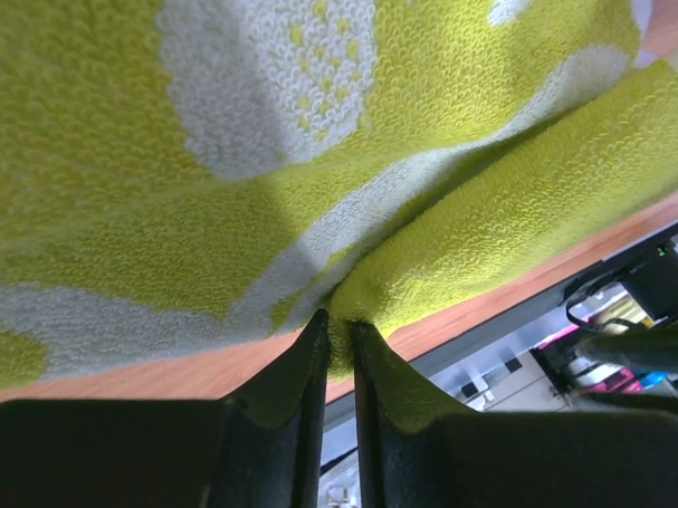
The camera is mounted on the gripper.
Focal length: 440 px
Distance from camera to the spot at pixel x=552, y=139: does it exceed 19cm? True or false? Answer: False.
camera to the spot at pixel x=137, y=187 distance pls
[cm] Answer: Approx. 6.3cm.
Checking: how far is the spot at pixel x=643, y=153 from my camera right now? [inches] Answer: Approx. 3.9in.
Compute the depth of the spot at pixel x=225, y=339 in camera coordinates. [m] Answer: Approx. 0.117m.
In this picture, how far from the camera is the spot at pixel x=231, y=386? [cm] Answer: Approx. 20.9cm.
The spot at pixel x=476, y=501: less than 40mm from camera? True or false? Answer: True.
